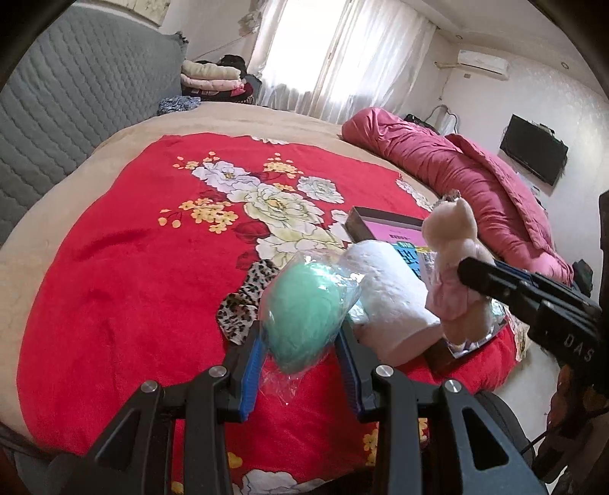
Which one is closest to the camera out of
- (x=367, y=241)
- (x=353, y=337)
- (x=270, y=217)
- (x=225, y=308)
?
(x=353, y=337)

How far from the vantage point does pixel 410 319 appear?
0.601ft

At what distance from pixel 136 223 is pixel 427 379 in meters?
0.42

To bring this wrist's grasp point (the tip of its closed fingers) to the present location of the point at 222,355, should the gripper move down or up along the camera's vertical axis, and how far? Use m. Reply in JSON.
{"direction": "down", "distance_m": 0.044}

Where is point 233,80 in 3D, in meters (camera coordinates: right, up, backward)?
(-0.533, 1.432, -1.329)

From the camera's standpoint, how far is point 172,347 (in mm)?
175

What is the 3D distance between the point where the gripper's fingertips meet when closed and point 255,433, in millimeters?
107

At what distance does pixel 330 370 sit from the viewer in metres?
0.21

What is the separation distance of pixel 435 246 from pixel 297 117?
159.8cm

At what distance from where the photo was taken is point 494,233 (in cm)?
60.5

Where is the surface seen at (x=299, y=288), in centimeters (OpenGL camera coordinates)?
(-0.1, -1.1, -11.1)

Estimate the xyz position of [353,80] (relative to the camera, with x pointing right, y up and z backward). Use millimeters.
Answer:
(636, 2293, -2173)

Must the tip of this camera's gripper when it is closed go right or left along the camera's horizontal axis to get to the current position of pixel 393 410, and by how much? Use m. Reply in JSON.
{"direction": "right", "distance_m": 0.028}

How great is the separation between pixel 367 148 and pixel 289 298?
1.23m

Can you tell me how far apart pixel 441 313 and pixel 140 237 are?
33.3 cm

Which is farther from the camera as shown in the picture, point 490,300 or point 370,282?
point 370,282

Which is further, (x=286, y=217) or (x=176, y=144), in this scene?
(x=176, y=144)

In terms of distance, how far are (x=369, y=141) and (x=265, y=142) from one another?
0.68 metres

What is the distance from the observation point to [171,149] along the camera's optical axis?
467 mm

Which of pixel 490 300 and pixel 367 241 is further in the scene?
pixel 367 241

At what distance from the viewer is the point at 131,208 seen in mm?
277

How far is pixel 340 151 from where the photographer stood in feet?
2.86

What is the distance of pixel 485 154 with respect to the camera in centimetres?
65.1

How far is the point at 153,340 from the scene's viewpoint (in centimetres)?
17.1

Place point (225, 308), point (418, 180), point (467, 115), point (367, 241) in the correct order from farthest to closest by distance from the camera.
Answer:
point (467, 115) > point (418, 180) > point (367, 241) > point (225, 308)

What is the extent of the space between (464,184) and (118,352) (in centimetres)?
108.1

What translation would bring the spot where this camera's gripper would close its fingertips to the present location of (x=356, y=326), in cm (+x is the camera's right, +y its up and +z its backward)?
(4.9, -1.9, -6.8)
